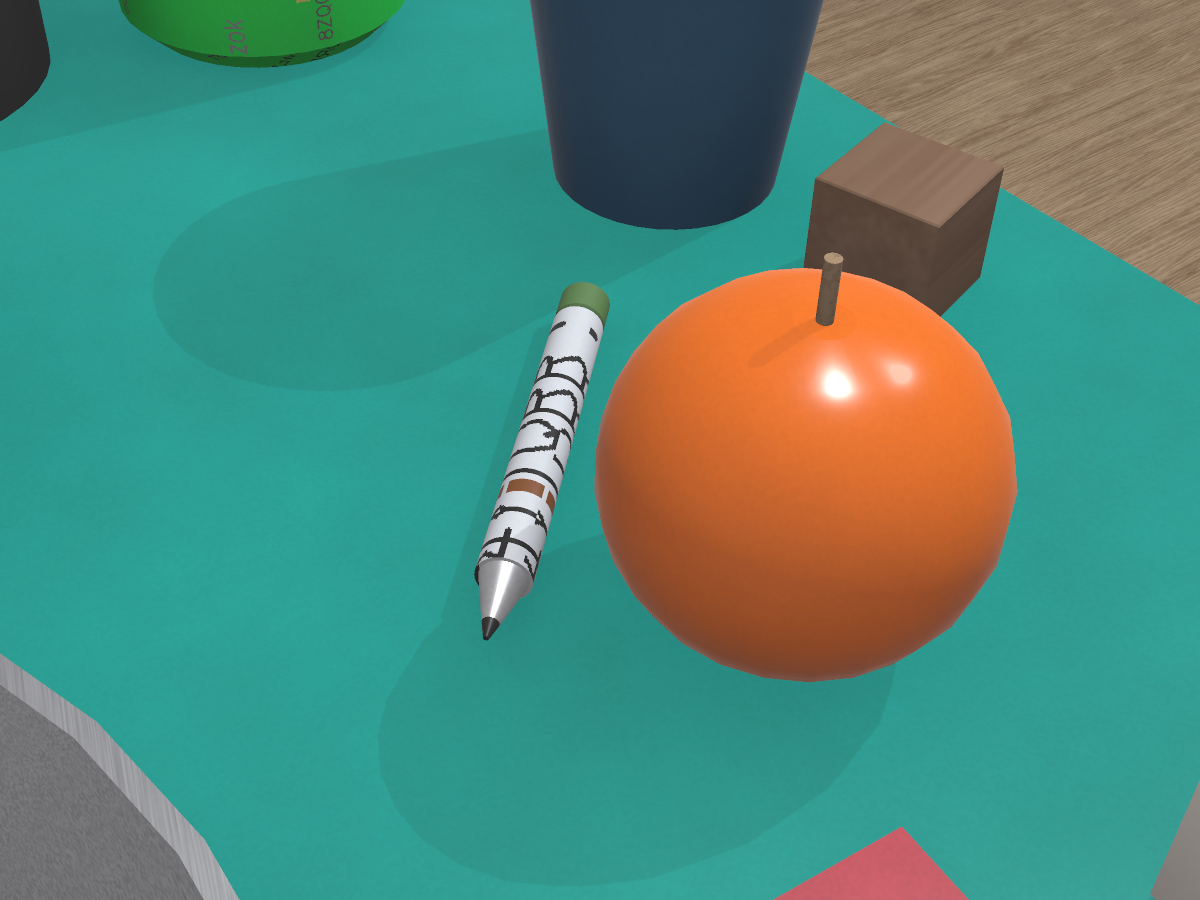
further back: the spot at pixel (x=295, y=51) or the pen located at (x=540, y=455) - the spot at pixel (x=295, y=51)
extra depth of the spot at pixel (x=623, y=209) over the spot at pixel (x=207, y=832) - 4 inches
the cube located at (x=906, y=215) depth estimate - 12 inches
